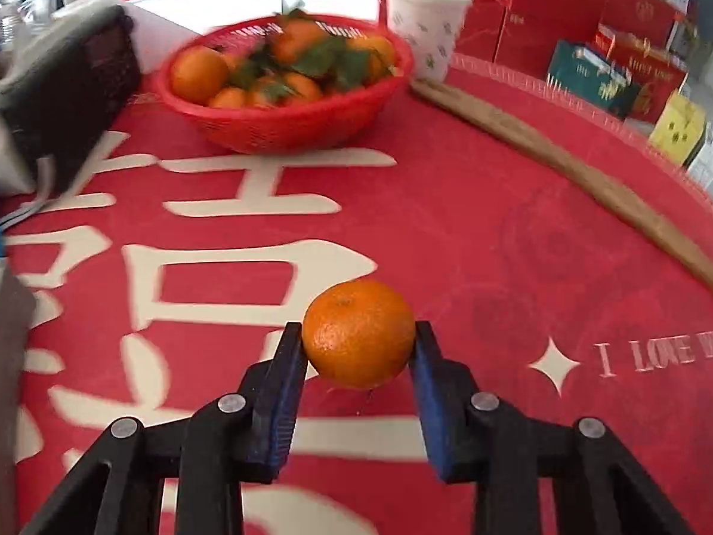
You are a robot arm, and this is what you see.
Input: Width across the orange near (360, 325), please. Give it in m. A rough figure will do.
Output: 0.03m
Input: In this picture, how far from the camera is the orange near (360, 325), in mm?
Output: It's about 102mm away.
